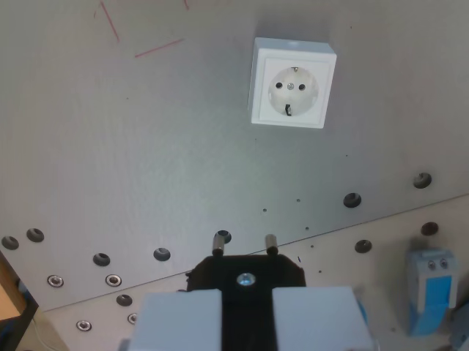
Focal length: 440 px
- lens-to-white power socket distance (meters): 0.360
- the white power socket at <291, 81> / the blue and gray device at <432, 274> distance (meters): 0.249
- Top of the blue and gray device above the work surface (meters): 0.040
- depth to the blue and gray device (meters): 0.449
